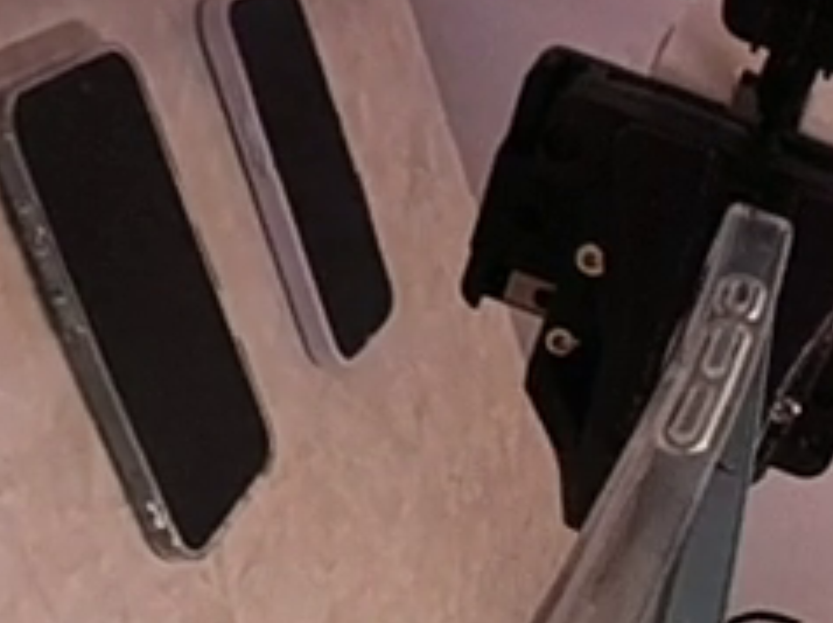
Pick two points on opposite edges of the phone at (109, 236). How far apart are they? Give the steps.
Actual span ≈ 15.8 cm
Edges: (36, 47), (223, 529)
Span in the image = √((223 - 36)² + (529 - 47)²) = 517 px
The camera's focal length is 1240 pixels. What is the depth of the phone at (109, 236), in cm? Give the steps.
Depth = focal length × actual span / span in the image = 1240 × 15.8 / 517 = 37.9 cm
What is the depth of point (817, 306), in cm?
22.3
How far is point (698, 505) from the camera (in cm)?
14.1
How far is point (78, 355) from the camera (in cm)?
33.7
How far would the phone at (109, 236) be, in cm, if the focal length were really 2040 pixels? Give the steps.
Depth = focal length × actual span / span in the image = 2040 × 15.8 / 517 = 62.3 cm
